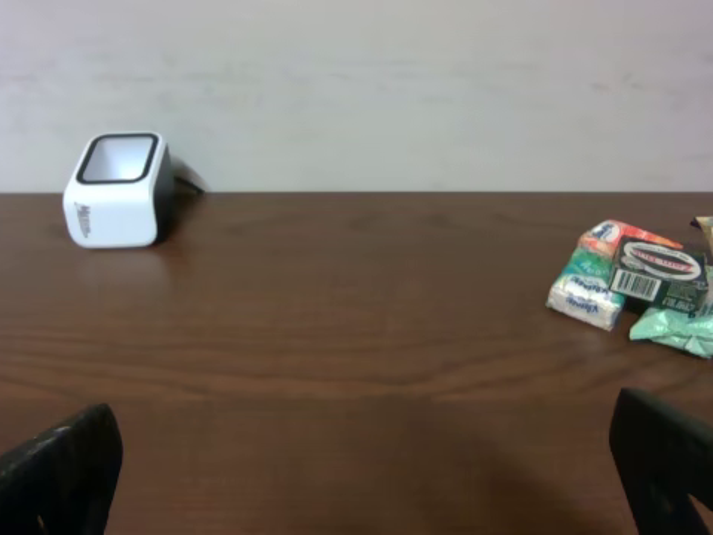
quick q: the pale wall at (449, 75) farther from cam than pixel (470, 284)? yes
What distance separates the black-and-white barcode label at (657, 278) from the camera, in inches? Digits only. 14.2
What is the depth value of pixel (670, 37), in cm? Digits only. 51.3
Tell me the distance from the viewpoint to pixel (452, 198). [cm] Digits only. 59.4
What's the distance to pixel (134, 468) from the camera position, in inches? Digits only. 10.8
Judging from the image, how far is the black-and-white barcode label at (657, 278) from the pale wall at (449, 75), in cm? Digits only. 30.8
